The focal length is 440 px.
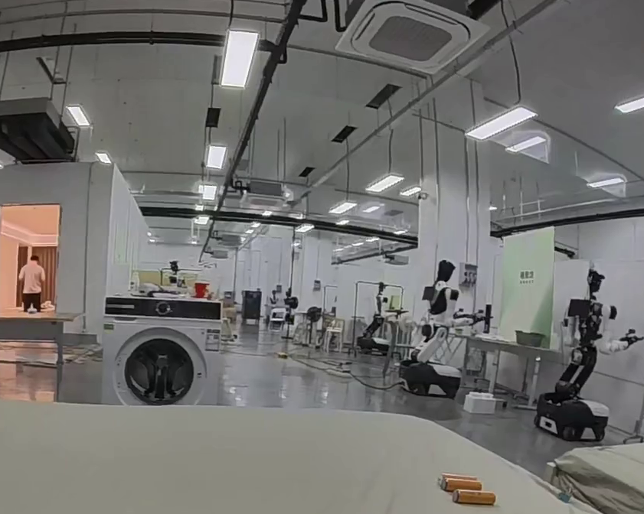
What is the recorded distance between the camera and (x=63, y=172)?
6.321 meters

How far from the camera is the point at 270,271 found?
826.1cm

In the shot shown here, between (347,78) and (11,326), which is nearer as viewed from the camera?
(11,326)

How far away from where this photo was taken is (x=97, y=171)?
6.513m

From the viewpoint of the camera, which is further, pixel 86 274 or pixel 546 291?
pixel 86 274

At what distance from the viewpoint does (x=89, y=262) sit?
630.0 centimetres

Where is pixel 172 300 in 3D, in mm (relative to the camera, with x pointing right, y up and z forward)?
(-719, -198, 2025)

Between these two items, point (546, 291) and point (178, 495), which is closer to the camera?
point (178, 495)

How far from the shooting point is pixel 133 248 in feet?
25.648

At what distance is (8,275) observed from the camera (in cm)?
648.4

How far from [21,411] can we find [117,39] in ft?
15.412

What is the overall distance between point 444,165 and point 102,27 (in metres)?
5.831

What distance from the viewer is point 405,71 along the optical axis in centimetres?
784.5

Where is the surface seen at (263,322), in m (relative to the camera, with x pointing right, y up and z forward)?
(-1.079, -1.200, 7.954)

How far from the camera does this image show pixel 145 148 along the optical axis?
28.639 ft

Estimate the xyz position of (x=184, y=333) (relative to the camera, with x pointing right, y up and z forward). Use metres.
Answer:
(-0.665, -0.365, 2.016)

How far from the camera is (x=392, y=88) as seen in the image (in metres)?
8.446

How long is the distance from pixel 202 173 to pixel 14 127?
13.926 ft

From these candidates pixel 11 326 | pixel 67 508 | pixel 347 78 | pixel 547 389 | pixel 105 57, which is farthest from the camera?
pixel 347 78

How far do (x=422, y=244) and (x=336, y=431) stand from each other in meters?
7.031

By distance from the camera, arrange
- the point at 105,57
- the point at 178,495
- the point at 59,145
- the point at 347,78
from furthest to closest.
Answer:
the point at 347,78 → the point at 105,57 → the point at 59,145 → the point at 178,495

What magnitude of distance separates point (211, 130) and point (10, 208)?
177.40 inches

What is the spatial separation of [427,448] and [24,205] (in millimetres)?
7326
